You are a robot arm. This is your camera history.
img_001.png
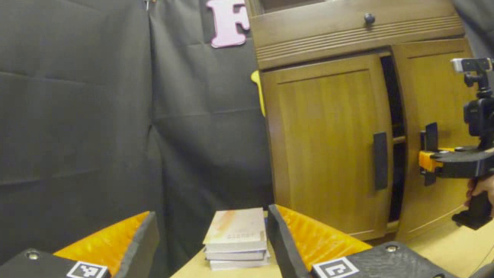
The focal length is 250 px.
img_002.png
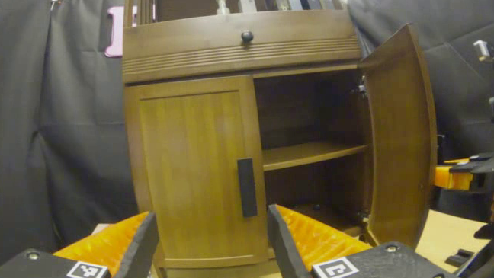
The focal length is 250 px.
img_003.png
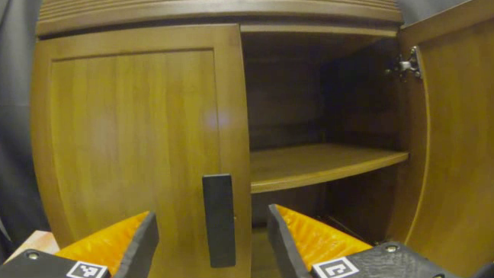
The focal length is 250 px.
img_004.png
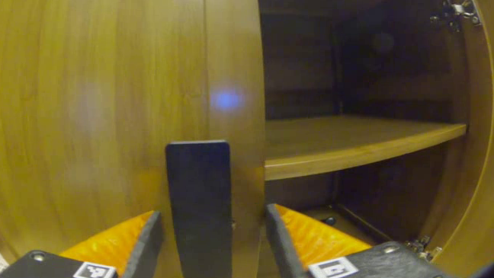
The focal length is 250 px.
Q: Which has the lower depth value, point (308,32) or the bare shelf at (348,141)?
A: The bare shelf at (348,141).
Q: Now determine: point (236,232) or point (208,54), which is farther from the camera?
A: Point (236,232).
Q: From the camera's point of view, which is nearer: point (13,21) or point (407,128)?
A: Point (13,21).
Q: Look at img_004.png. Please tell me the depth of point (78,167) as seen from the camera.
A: ~14.1 cm.
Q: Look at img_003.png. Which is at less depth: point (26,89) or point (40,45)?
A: Point (40,45).
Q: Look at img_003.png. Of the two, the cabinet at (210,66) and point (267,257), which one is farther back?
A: Point (267,257).
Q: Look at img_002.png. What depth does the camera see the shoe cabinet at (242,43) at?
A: ~53.6 cm.
